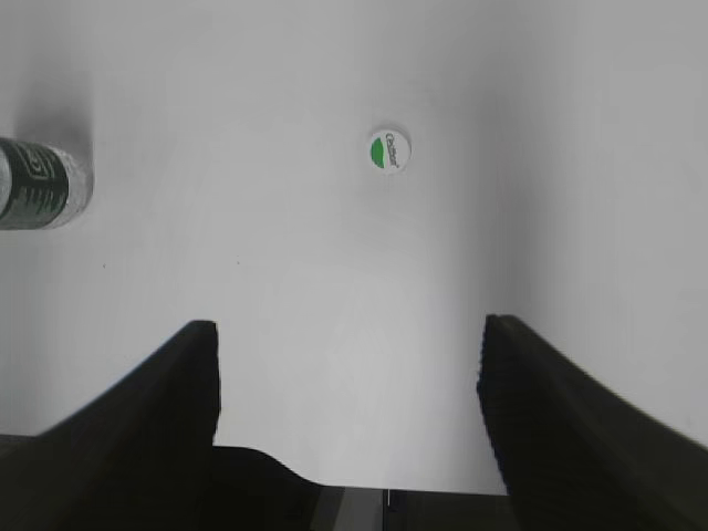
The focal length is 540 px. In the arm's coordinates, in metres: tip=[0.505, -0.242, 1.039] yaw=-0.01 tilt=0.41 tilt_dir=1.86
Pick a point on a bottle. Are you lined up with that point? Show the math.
Bottle: at (45, 185)
Spot straight below the gripper: (391, 268)
Offset right in the image: about -0.214 m
Offset up in the image: about 0.055 m
Image right, in the arm's axes = (cos(yaw), sin(yaw)) = (cos(-0.01), sin(-0.01)) = (1.000, -0.010)
Image up, in the arm's axes = (-sin(yaw), cos(yaw)) = (0.010, 1.000)
Move = offset right * image right + offset up * image up = -0.214 * (1.000, -0.010) + 0.055 * (0.010, 1.000) = (-0.213, 0.057) m
New position = tip + move = (0.505, -0.242) + (-0.213, 0.057) = (0.292, -0.185) m
Length of the move = sqrt((-0.213)^2 + 0.057^2) = 0.220 m
Lined up (within 0.02 m)? 0.220 >= 0.02, so no
